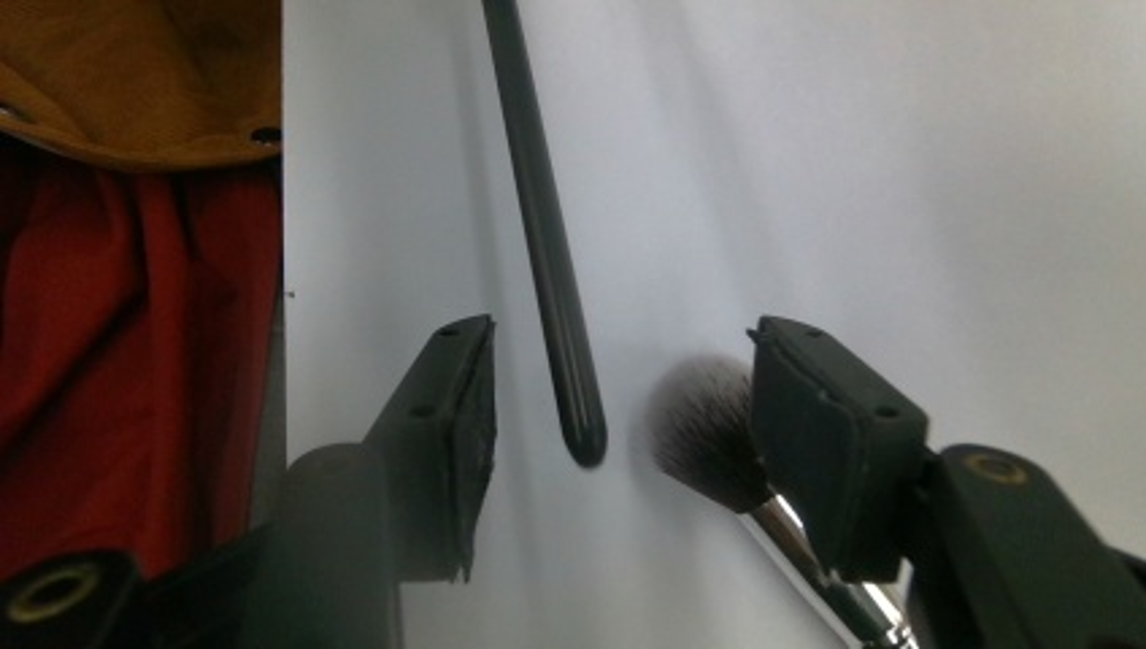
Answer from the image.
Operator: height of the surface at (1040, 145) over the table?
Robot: It's 0 cm up.
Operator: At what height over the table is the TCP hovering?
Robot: The tips are 6 cm up.
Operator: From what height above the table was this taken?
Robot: It's 17 cm up.
